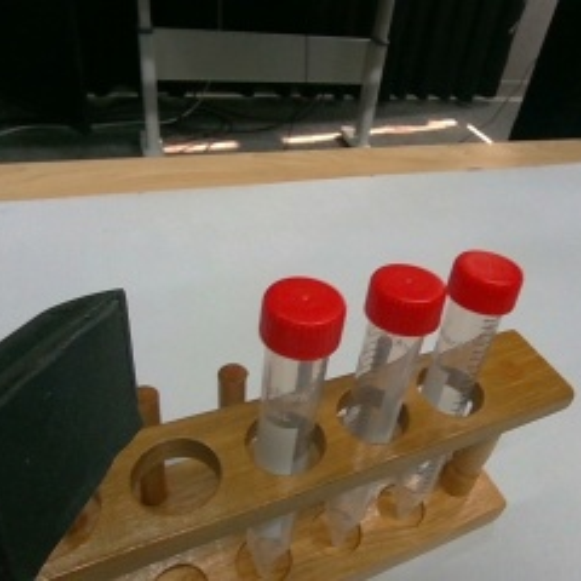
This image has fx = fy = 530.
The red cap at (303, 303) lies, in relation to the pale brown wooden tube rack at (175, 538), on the right side of it in the image.
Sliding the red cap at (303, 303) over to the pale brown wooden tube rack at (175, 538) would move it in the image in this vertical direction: down.
